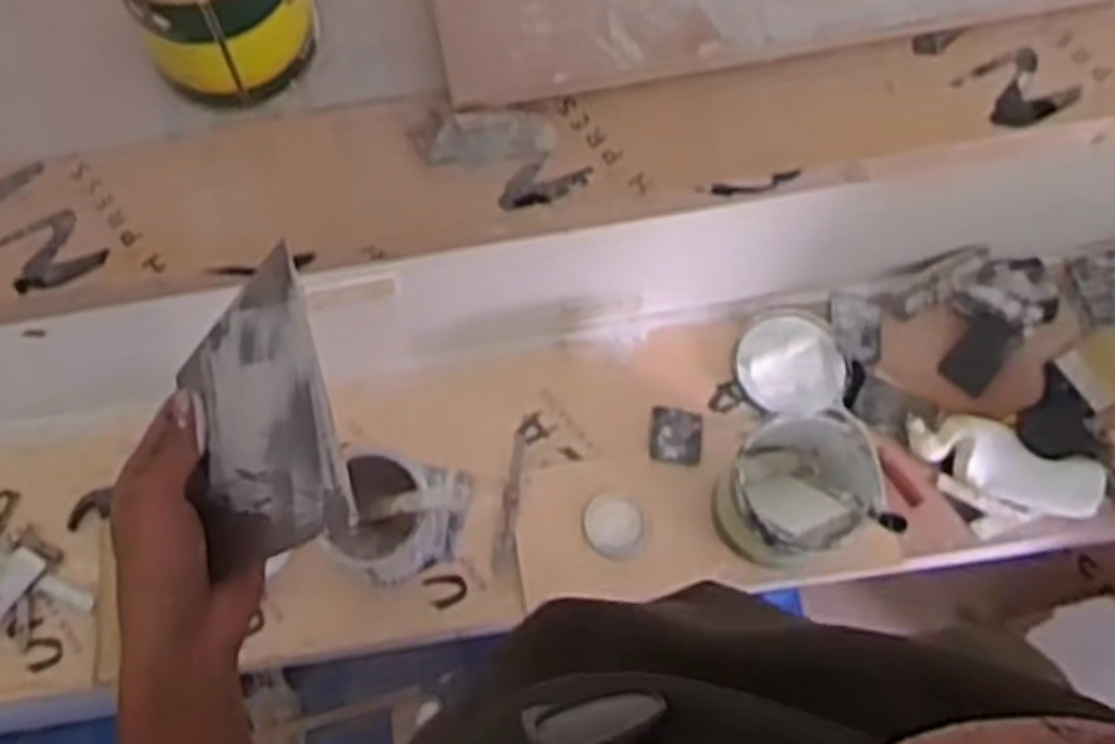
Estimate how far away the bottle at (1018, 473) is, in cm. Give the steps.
Endpoints: (906, 426), (1102, 504)
Actual span ≈ 31.1 cm
Span in pixels = √((1102 - 906)² + (504 - 426)²) = 211 px
Focal length ≈ 1120 px
Depth = focal length × actual span / span in pixels = 1120 × 31.1 / 211 = 165.1 cm
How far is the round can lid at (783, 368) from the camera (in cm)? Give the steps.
Endpoints: (732, 363), (849, 364)
Actual span ≈ 18.2 cm
Span in pixels = √((849 - 732)² + (364 - 363)²) = 117 px
Depth = focal length × actual span / span in pixels = 1120 × 18.2 / 117 = 174.2 cm
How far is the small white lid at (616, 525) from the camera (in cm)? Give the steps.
Endpoints: (613, 493), (613, 558)
Actual span ≈ 9.8 cm
Span in pixels = 558 - 493 = 65 px
Depth = focal length × actual span / span in pixels = 1120 × 9.8 / 65 = 168.9 cm
